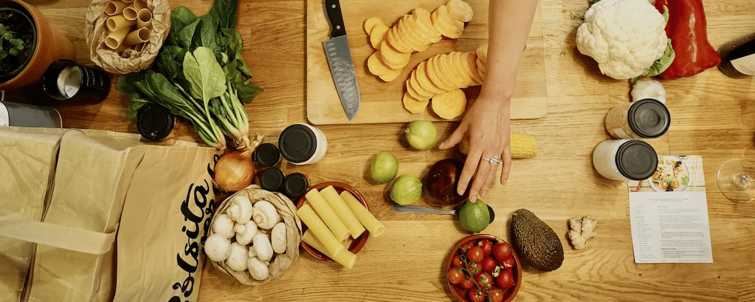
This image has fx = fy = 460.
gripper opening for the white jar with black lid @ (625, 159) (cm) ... 6.8
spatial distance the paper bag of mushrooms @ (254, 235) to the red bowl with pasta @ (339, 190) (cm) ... 17.2
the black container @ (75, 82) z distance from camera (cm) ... 85.9
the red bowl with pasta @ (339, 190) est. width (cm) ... 14.2
